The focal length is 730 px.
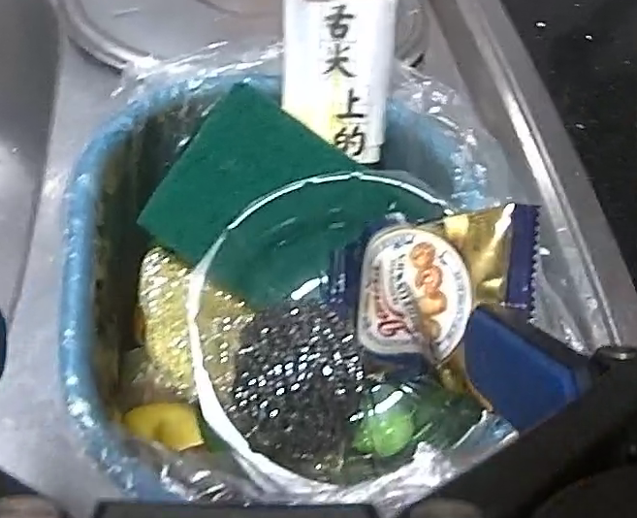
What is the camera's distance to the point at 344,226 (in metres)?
0.283

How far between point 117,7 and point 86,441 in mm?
226

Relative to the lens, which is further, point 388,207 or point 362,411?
point 388,207

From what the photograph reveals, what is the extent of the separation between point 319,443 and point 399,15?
0.244 meters

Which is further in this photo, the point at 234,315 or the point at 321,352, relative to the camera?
the point at 234,315

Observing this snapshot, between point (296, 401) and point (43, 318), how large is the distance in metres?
0.093

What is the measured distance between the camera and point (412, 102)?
0.319m

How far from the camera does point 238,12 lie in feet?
1.181

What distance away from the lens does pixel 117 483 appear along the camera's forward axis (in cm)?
21.6

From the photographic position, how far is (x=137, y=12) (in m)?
0.342

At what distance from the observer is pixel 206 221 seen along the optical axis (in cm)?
28.3

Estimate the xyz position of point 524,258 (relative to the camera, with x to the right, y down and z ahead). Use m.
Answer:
(0.068, 0.001, 0.234)

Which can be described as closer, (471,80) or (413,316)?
(413,316)

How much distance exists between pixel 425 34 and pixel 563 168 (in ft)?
0.383

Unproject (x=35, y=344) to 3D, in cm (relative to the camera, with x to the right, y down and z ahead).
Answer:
(-9.7, 3.2, 23.7)

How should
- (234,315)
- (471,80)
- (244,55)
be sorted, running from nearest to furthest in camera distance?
(234,315) < (244,55) < (471,80)

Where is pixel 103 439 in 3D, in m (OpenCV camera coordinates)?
(-0.068, 0.061, 0.223)

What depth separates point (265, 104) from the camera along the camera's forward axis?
284 millimetres

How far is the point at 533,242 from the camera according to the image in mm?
234

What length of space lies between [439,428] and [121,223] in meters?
0.151

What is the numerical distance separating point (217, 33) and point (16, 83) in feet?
0.509

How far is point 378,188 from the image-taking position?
27.9 centimetres

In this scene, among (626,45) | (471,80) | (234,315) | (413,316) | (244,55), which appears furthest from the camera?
(626,45)
